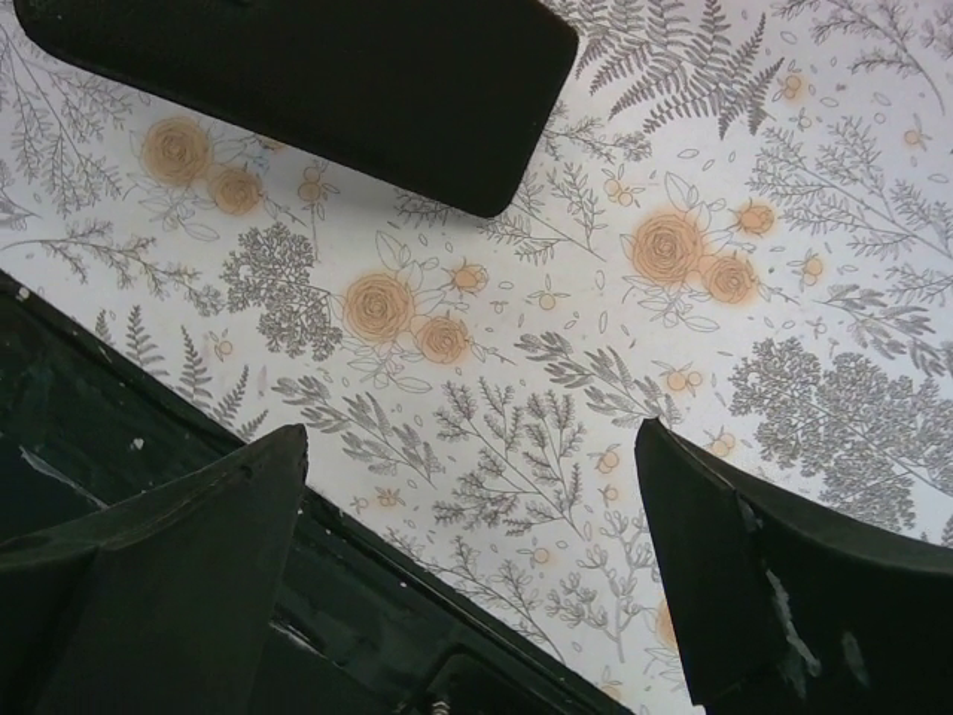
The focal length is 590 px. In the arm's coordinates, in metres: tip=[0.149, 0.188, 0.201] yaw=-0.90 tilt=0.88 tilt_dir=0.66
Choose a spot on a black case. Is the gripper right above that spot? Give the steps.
Black case: at (428, 96)
Where the gripper would land: (473, 400)
Gap right in the image ≈ -0.021 m
Gap up in the image ≈ 0.141 m
Image right, in the arm's axes = (cos(yaw), sin(yaw)) = (cos(-0.90), sin(-0.90)) = (0.622, -0.783)
Image up, in the arm's axes = (-sin(yaw), cos(yaw)) = (0.783, 0.622)
Move = gap right × image right + gap up × image up = -0.021 × (0.622, -0.783) + 0.141 × (0.783, 0.622) = (0.097, 0.104) m
Target = tip + move = (0.149, 0.188) + (0.097, 0.104) = (0.246, 0.292) m
Length of the move = √(0.097² + 0.104²) = 0.142 m
Lined up (within 0.02 m)? 0.142 ≥ 0.02, so no
